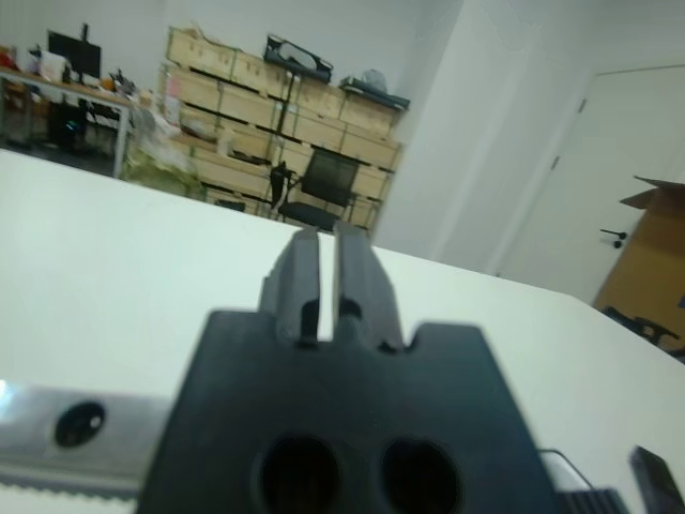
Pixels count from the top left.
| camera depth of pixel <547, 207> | 2.93 metres |
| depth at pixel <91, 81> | 2.96 metres |
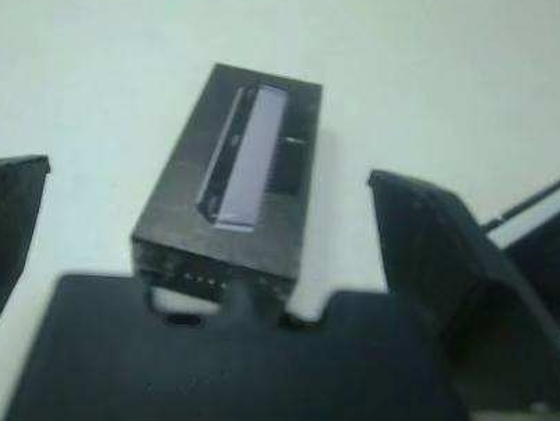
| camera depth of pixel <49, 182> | 0.16 metres |
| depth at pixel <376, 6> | 0.34 metres |
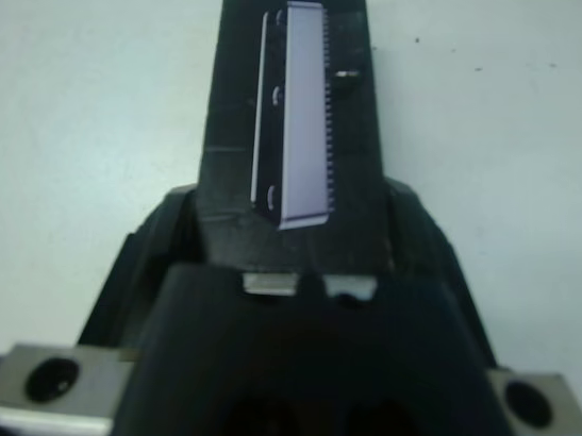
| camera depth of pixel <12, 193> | 0.15 metres |
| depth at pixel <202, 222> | 0.09 metres |
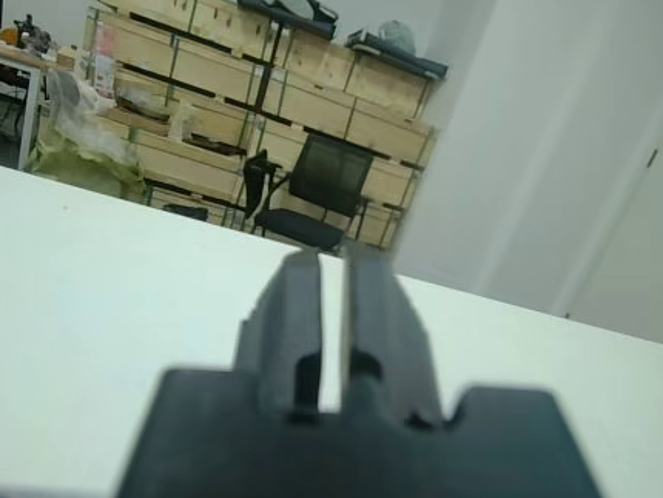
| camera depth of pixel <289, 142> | 3.53 metres |
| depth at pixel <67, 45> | 3.54 metres |
